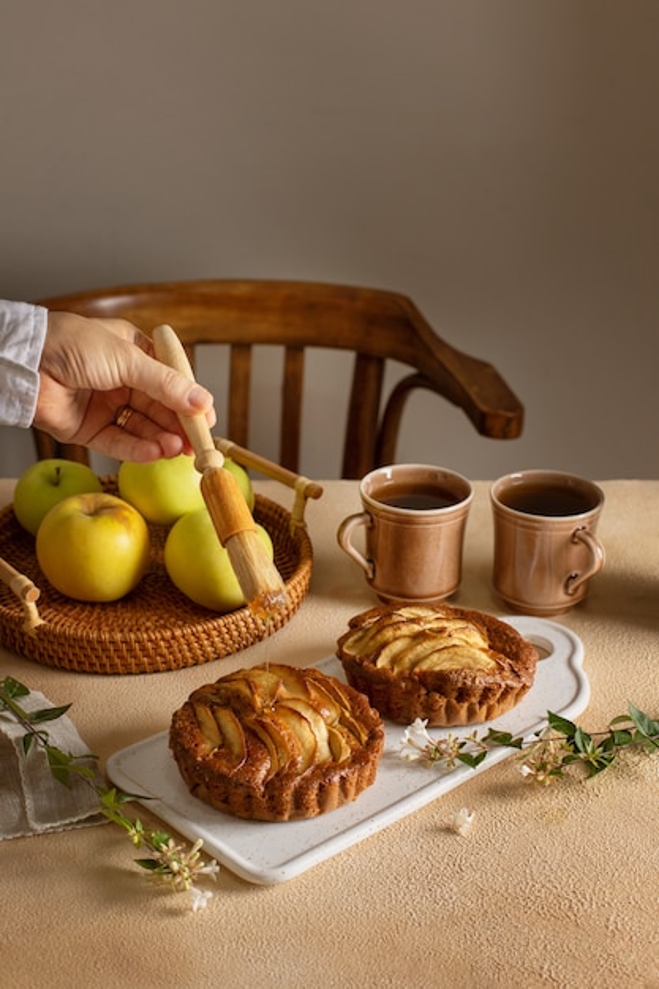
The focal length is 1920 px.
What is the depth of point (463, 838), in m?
1.126
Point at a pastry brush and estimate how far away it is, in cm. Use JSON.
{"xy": [226, 496], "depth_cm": 116.1}
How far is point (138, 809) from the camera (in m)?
1.146
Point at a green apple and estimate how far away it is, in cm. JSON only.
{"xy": [94, 547], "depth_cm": 130.1}
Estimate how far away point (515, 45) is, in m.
1.890
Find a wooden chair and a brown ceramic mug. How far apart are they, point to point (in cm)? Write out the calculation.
Wooden chair: pixel (301, 332), depth: about 179.8 cm
Brown ceramic mug: pixel (546, 539), depth: about 132.1 cm
Difference in the image plane: about 25.4 cm
Depth difference = 179.8 - 132.1 = 47.7 cm
Straight-line distance = sqrt(difference in the image plane^2 + depth difference^2) = sqrt(25.4^2 + 47.7^2) = 54.0 cm
